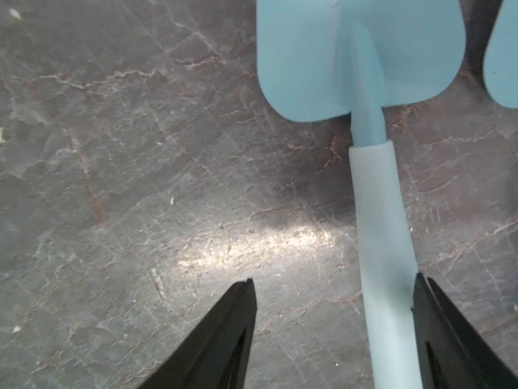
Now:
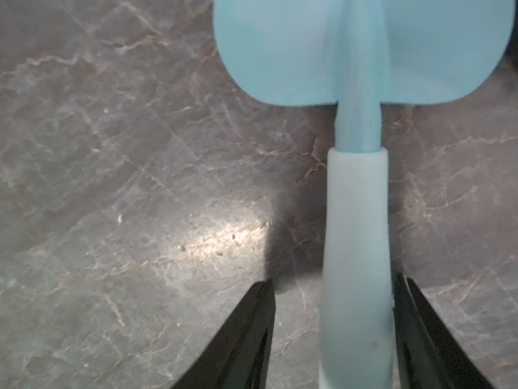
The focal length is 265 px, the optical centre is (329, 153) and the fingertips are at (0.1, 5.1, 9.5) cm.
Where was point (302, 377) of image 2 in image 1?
[314, 344]
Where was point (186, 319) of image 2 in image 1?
[218, 290]
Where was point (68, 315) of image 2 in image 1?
[117, 287]
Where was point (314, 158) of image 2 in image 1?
[332, 152]
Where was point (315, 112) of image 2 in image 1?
[333, 120]
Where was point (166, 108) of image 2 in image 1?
[219, 111]
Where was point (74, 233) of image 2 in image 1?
[132, 213]
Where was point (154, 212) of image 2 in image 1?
[201, 195]
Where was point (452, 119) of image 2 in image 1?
[437, 123]
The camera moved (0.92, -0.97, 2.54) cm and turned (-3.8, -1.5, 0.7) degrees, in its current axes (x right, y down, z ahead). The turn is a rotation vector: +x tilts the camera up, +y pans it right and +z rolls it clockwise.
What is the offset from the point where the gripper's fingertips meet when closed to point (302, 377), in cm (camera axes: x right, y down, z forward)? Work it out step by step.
Match in image 1: (314, 344)
Lens distortion: small
Corrected for the turn = (314, 344) rotated by (3.8, 1.5, -0.7) degrees = (324, 318)
Disparity in y = 318 - 377 = -59 px
Pixels from centre = 318 - 153 = 165 px
Depth = (focal length * move down - pixels from centre * move ahead) / disparity = (265 * (-0.97) - 165 * 2.54) / (-59) = (-257.05 - 419.1) / (-59) = -676.15 / (-59) = 11.5 cm
Right of the camera ~ -1.2 cm
Down from the camera ~ 9.1 cm
From the fingertips = (right, down, depth) - fingertips = (-1.2, 9.1, 11.5) - (0.1, 5.1, 9.5) = (-1.3, 4.0, 2.0) cm
Between the fingers? no
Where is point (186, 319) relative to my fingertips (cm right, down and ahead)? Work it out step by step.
Match in image 1: (218, 290)
Lens distortion: small
Corrected for the turn = (218, 290) rotated by (3.8, 1.5, -0.7) degrees = (231, 268)
Disparity in y = 268 - 319 = -51 px
Pixels from centre = 268 - 153 = 115 px
Depth = (focal length * move down - pixels from centre * move ahead) / disparity = (265 * (-0.97) - 115 * 2.54) / (-51) = (-257.05 - 292.1) / (-51) = -549.15 / (-51) = 10.8 cm
Right of the camera ~ -5.9 cm
Down from the camera ~ 6.3 cm
From the fingertips = (right, down, depth) - fingertips = (-5.9, 6.3, 10.8) - (0.1, 5.1, 9.5) = (-6.0, 1.2, 1.3) cm
Between the fingers? no
